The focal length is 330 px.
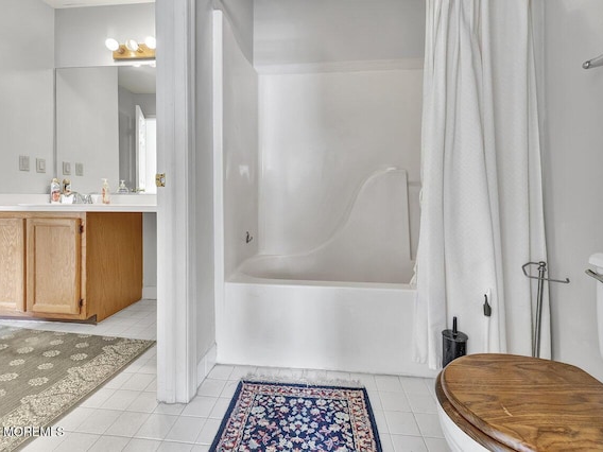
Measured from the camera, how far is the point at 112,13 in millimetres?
2669

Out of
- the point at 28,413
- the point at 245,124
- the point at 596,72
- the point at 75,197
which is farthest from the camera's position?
the point at 75,197

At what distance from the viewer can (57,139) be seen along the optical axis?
9.08ft

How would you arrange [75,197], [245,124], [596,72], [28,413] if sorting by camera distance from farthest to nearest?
[75,197] → [245,124] → [28,413] → [596,72]

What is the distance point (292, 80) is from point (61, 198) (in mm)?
2133

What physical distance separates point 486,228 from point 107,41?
9.95 ft

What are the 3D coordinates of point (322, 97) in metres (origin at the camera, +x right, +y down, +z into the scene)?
(0.16, -1.00, 2.54)

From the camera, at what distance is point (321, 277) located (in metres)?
2.40

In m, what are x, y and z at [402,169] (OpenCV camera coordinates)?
(0.77, -0.43, 2.48)

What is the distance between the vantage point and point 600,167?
42.8 inches

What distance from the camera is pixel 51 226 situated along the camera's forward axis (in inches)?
86.7

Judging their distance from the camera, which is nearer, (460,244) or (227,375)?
(460,244)

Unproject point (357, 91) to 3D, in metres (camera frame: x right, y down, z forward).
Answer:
(0.43, -1.03, 2.52)

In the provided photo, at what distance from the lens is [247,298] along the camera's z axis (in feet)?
5.68

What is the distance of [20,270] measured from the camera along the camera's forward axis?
223 centimetres

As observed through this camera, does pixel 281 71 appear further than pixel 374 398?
Yes

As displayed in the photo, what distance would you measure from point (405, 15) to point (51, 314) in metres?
3.31

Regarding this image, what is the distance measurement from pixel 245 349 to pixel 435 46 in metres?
1.71

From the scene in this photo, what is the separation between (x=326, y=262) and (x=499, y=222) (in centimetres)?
126

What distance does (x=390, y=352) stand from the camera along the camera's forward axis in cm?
163

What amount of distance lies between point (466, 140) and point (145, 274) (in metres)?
2.68

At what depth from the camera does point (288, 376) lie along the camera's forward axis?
5.37 ft

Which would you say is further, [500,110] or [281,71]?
[281,71]
